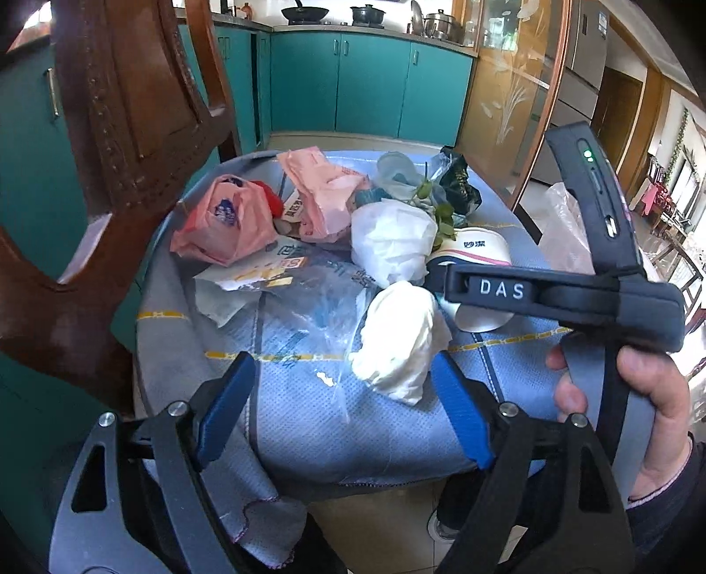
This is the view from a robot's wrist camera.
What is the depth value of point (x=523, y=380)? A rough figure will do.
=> ~16 cm
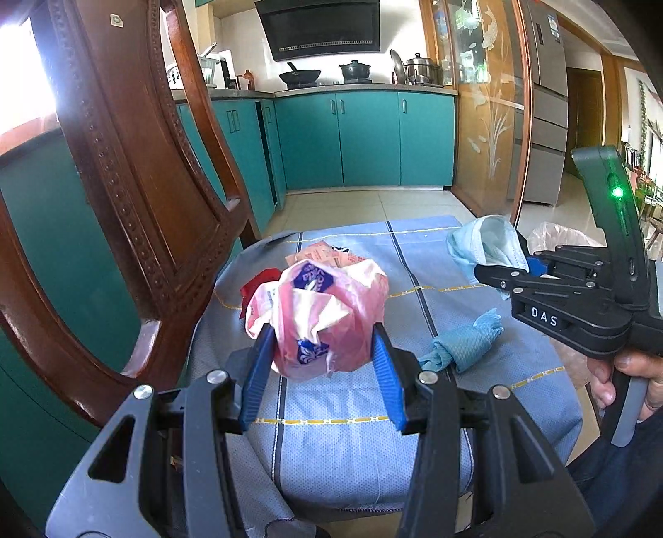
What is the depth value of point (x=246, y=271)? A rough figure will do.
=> ~39 cm
